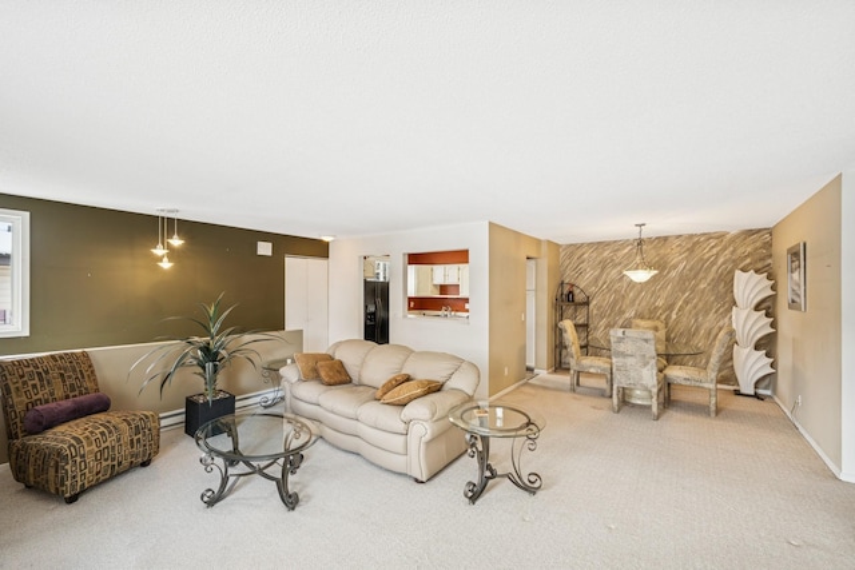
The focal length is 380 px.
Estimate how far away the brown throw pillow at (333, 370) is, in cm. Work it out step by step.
Edges: (317, 373), (348, 373)
Actual size: about 34.7 cm
Size in pixels = 348 - 317 = 31 px
Distance from the camera = focal length * actual size / size in pixels = 380 * 34.7 / 31 = 425.4 cm
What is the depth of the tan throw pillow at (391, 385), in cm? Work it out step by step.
Edges: (375, 398), (409, 375)
Actual size: about 39.3 cm
Size in pixels = sqrt((409 - 375)^2 + (398 - 375)^2) = 41 px
Distance from the camera = focal length * actual size / size in pixels = 380 * 39.3 / 41 = 364.2 cm
